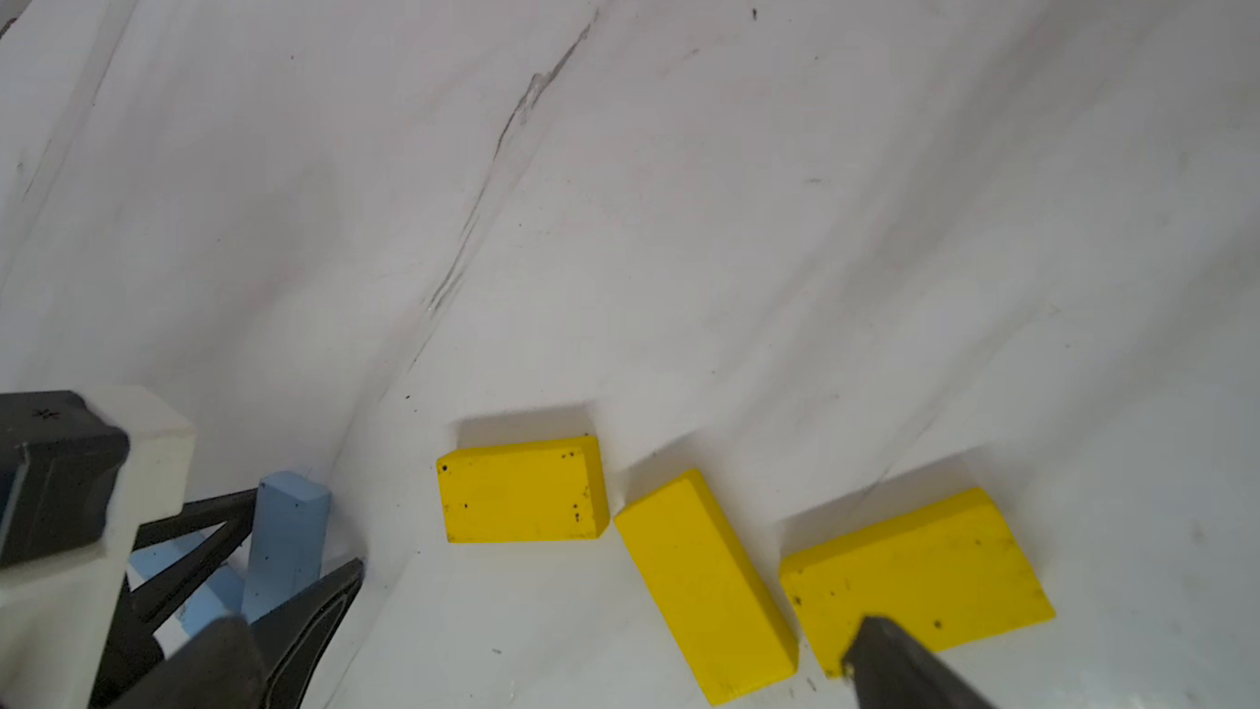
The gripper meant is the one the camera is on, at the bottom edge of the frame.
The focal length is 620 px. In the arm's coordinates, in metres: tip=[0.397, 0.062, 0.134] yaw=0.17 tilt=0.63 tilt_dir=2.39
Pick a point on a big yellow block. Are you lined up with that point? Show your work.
Big yellow block: pixel (526, 490)
Where the gripper would land if lowered vertically: (688, 491)
Gap right in the picture ≈ -0.058 m
Gap up in the picture ≈ -0.005 m
Picture right, in the arm's axes = (cos(yaw), sin(yaw)) = (cos(0.17), sin(0.17)) = (0.986, 0.169)
Picture up, in the arm's axes = (-sin(yaw), cos(yaw)) = (-0.169, 0.986)
Move = gap right × picture right + gap up × picture up = -0.058 × (0.986, 0.169) + (-0.005) × (-0.169, 0.986) = (-0.056, -0.015) m
New position = tip + move = (0.397, 0.062) + (-0.056, -0.015) = (0.341, 0.047) m
Distance to move = √((-0.056)² + (-0.015)²) = 0.058 m
Lined up (within 0.02 m)? 0.058 ≥ 0.02, so no
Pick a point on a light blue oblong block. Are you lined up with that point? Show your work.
Light blue oblong block: pixel (294, 502)
Where the gripper would land if lowered vertically: (688, 491)
Gap right in the picture ≈ -0.164 m
Gap up in the picture ≈ -0.021 m
Picture right, in the arm's axes = (cos(yaw), sin(yaw)) = (cos(0.17), sin(0.17)) = (0.986, 0.169)
Picture up, in the arm's axes = (-sin(yaw), cos(yaw)) = (-0.169, 0.986)
Move = gap right × picture right + gap up × picture up = -0.164 × (0.986, 0.169) + (-0.021) × (-0.169, 0.986) = (-0.158, -0.048) m
New position = tip + move = (0.397, 0.062) + (-0.158, -0.048) = (0.239, 0.014) m
Distance to move = √((-0.158)² + (-0.048)²) = 0.165 m
Lined up (within 0.02 m)? 0.165 ≥ 0.02, so no
